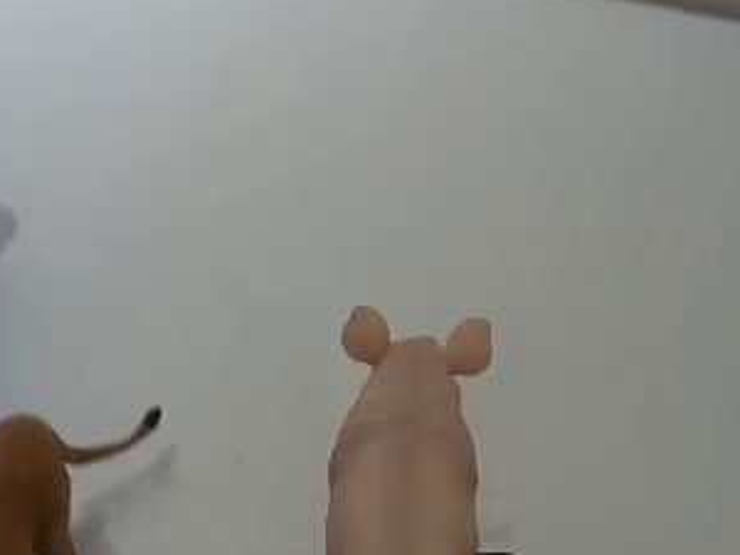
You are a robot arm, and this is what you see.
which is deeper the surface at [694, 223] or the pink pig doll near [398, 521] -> surface at [694, 223]
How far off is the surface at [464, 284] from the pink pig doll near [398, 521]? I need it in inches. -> 6.3
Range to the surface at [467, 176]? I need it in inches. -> 14.3
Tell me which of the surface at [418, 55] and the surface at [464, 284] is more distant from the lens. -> surface at [418, 55]
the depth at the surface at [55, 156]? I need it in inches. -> 14.1
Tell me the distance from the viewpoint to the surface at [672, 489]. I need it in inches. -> 10.3
